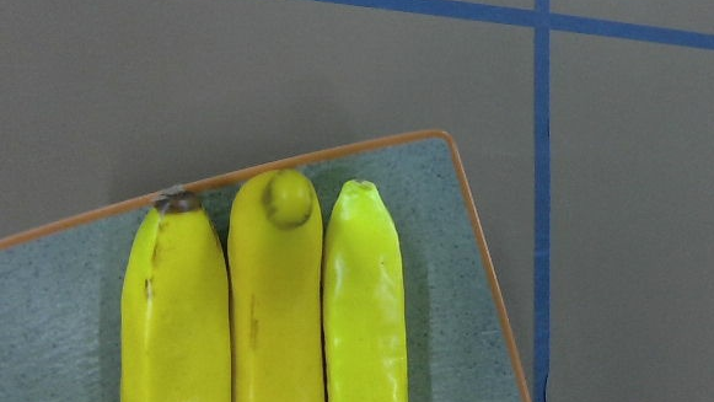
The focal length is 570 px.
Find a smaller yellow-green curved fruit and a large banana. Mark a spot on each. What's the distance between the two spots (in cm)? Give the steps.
Smaller yellow-green curved fruit: at (361, 267), depth ≈ 23.2 cm
Large banana: at (176, 382), depth ≈ 21.0 cm
Difference across the image ≈ 7.8 cm
Depth difference = 23.2 - 21.0 = 2.2 cm
Straight-line distance = sqrt(difference across the image^2 + depth difference^2) = sqrt(7.8^2 + 2.2^2) = 8.1 cm
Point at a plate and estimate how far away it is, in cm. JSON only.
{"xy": [64, 267], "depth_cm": 22.5}
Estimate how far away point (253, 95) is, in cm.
30.1
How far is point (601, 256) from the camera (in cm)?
34.5
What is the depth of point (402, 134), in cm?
31.7
